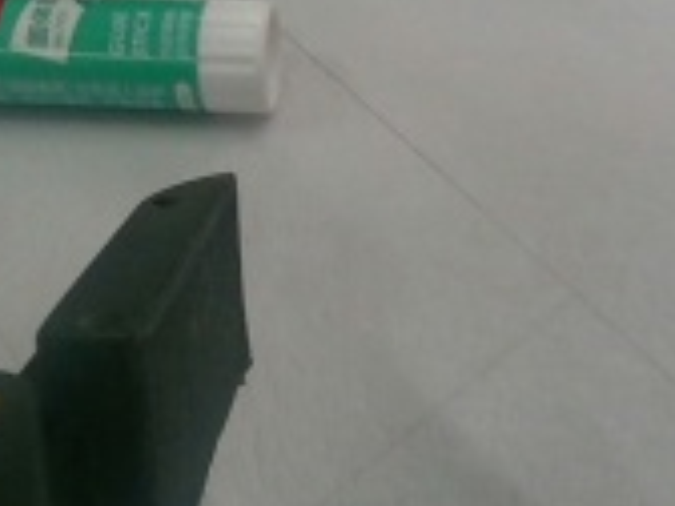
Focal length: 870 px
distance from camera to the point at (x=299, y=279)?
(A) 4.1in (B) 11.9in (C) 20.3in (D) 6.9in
(D)
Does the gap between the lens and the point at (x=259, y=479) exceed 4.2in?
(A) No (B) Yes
(B)
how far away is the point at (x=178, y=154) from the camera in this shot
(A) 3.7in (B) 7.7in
(B)
